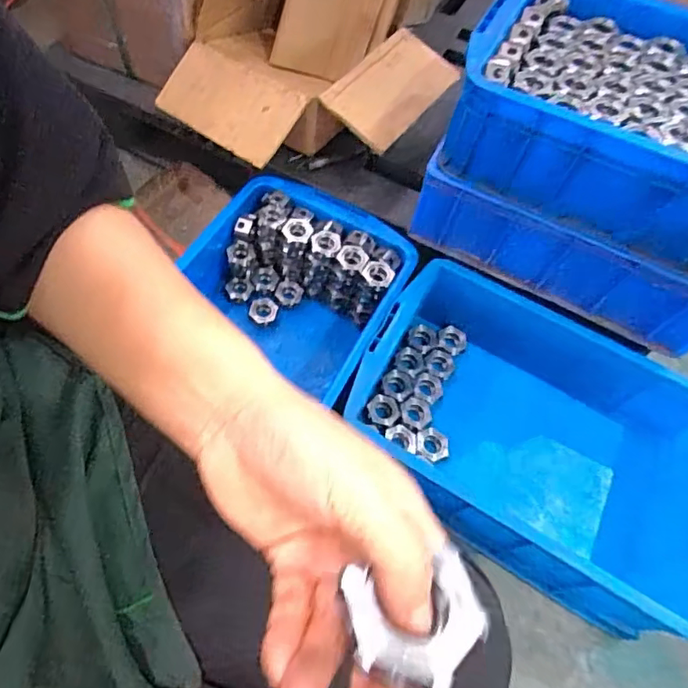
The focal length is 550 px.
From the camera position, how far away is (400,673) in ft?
0.649

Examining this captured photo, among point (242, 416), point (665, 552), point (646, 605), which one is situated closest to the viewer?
point (242, 416)

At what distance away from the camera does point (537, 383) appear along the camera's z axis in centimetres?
99.9

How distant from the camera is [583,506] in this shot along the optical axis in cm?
88.9

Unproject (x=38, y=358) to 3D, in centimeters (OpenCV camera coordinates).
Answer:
(-21.9, 0.9, 37.0)

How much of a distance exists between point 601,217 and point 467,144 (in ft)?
0.586

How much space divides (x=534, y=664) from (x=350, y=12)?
1.060m

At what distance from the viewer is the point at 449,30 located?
46.62 inches

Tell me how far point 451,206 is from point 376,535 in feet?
2.104

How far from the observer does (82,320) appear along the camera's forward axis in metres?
0.266

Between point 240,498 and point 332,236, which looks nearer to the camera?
point 240,498

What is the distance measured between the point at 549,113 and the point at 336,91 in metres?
0.333

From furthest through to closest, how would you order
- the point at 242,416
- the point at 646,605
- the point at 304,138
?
1. the point at 304,138
2. the point at 646,605
3. the point at 242,416

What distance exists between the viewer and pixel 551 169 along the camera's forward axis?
2.214 feet

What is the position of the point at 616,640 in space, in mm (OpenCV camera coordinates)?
(334, 363, 833)

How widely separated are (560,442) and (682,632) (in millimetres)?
300

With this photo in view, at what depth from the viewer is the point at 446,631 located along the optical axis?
0.208m

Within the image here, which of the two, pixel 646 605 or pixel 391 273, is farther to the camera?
pixel 391 273

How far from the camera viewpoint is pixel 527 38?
0.701 m

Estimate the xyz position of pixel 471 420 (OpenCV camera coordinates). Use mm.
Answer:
(183, 104, 902)

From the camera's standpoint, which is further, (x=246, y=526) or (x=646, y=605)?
(x=646, y=605)

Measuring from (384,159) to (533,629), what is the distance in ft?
2.304

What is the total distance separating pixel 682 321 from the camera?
2.501 feet
